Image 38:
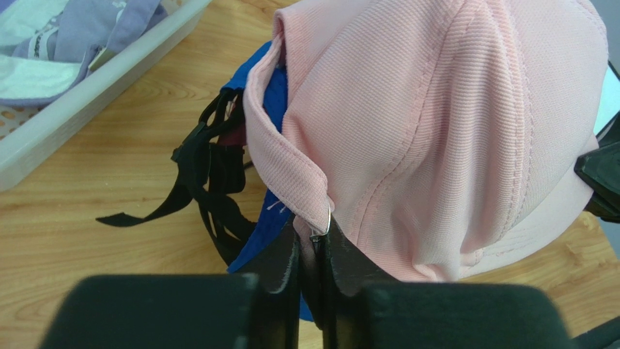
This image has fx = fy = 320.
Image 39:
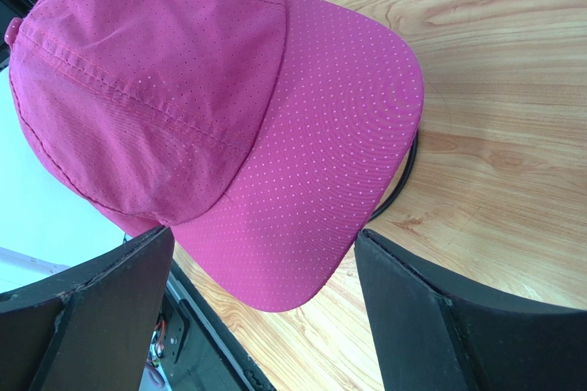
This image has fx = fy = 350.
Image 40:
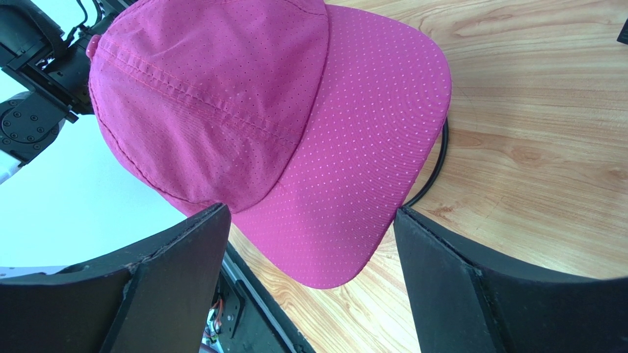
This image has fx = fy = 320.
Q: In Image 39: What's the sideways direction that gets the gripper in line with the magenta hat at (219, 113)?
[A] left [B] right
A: A
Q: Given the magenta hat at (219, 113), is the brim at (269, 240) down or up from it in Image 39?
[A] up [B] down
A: B
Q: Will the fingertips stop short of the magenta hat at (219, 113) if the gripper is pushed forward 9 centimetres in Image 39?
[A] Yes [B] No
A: B
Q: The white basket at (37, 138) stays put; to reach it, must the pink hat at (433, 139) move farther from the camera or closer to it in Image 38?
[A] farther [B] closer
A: A
